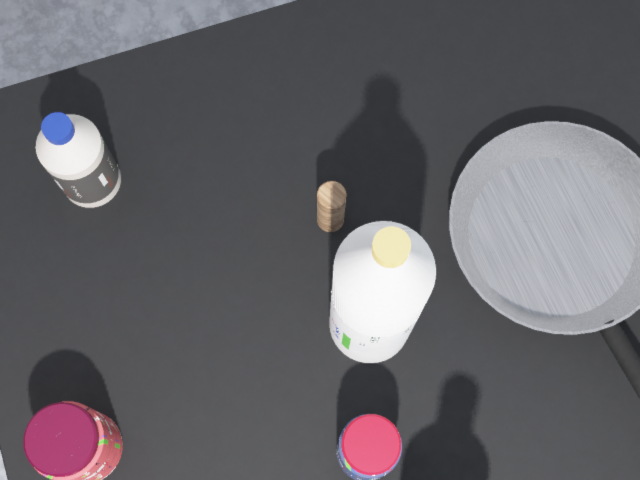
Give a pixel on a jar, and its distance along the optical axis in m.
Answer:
(72,442), 0.890 m

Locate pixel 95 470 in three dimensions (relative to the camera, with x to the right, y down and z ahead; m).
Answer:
(-0.217, 0.223, 0.925)

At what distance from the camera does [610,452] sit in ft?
3.300

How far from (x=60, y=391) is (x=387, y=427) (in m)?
0.363

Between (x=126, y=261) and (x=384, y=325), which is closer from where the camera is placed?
(x=384, y=325)

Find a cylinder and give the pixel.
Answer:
(331,206)

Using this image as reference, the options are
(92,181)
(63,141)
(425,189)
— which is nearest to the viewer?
(63,141)

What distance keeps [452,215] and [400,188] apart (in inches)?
3.23

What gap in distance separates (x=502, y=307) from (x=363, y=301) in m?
0.269

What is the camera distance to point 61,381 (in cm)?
102.3

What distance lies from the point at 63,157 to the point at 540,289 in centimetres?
52.6

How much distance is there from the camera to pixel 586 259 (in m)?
1.060

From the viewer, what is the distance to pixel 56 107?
111.2 cm

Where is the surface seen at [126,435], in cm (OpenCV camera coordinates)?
(-20.4, 20.6, 100.8)

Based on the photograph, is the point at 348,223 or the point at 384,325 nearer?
the point at 384,325

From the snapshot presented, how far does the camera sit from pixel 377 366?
3.378 feet

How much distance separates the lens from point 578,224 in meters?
1.071

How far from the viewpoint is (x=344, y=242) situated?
2.696 ft

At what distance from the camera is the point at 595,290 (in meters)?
1.050
